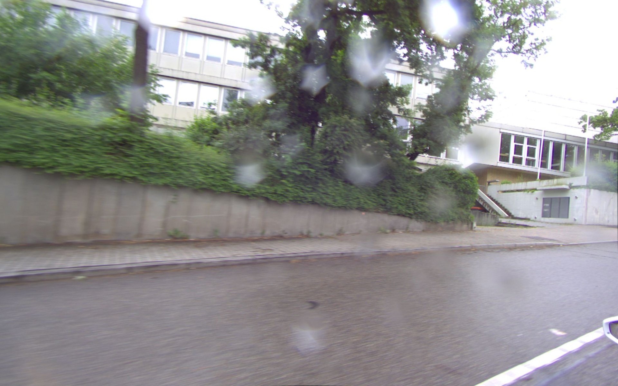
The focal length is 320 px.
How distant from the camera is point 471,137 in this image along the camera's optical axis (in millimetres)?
31685

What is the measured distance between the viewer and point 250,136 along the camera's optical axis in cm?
858

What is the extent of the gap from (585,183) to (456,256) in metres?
21.7

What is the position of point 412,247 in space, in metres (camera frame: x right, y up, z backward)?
(2.66, -1.34, -8.37)

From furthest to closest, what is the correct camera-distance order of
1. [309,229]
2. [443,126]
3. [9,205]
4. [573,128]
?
[573,128]
[443,126]
[309,229]
[9,205]

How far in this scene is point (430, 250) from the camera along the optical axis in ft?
27.5

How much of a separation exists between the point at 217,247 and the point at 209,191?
1.66 m

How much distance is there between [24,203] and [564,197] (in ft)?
98.4

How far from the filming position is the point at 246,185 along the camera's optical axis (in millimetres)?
8403

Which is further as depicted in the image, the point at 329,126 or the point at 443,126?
the point at 443,126

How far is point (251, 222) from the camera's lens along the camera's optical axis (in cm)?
856

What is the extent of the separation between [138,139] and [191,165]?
1308 millimetres

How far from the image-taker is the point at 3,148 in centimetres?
604

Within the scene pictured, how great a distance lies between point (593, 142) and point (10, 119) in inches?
1803

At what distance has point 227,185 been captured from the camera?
8160 millimetres

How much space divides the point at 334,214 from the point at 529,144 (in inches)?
1263

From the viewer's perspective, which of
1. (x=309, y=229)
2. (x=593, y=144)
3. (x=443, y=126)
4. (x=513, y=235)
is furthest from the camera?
(x=593, y=144)

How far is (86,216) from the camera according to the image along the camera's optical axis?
6.67m

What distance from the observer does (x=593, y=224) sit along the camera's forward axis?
19046 mm

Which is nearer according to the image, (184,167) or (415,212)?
(184,167)

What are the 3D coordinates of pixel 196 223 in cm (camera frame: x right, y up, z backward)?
(-282, -67, -779)

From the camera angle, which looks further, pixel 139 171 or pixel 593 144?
pixel 593 144

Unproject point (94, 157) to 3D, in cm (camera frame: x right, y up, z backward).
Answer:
(-461, 78, -674)
